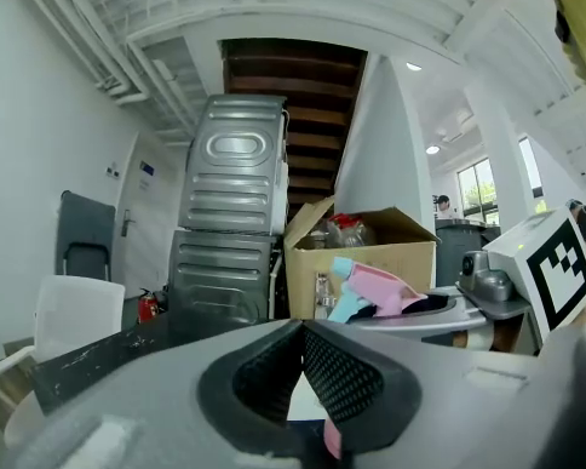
<question>Looking at this photo, is pixel [178, 255] farther from the camera than pixel [351, 252]?</question>
<answer>yes</answer>
<question>How far away does pixel [449, 222] sit from the point where this was shot? Give it in cm.</question>
<answer>~95.4 centimeters</answer>
<question>How much distance separates the camera from pixel [293, 205]? Give it in cm.</question>
<answer>~248.7 centimeters</answer>
<question>For my depth test, please say which of pixel [240, 95] and pixel [381, 160] is the farther object.</question>
<answer>pixel [381, 160]</answer>
<question>dist pixel [178, 255] to pixel [293, 205]? Give it in cm.</question>
<answer>~183.8 centimeters</answer>
<question>Tell me the distance from the camera to pixel [350, 80]. Give it in cm.</question>
<answer>~134.7 centimeters</answer>
